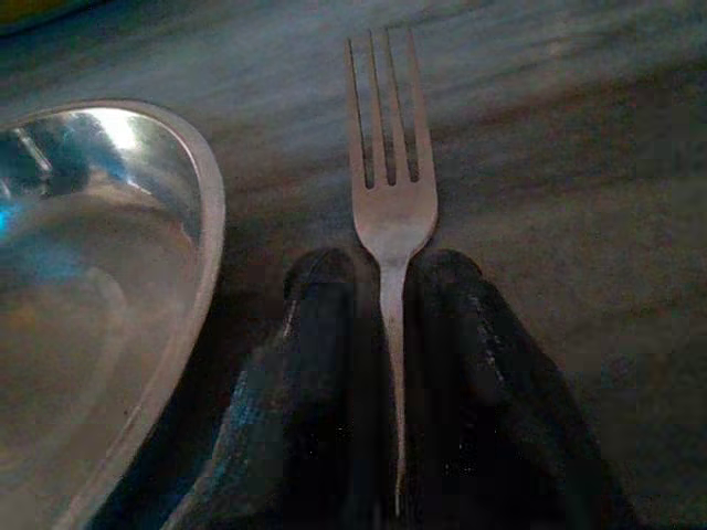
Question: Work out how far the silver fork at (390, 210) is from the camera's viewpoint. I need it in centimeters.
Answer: The silver fork at (390, 210) sits 12.4 centimeters from the camera.

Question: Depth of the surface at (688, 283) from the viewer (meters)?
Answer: The camera sees the surface at (688, 283) at a depth of 0.091 meters.

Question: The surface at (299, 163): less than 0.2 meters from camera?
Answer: yes

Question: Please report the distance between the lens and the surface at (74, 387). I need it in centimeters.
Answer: In this image, the depth of the surface at (74, 387) is roughly 11.6 centimeters.

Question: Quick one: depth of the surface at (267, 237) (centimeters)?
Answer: The distance from the camera to the surface at (267, 237) is 12.8 centimeters.

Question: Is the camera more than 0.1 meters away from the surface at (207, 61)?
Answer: yes

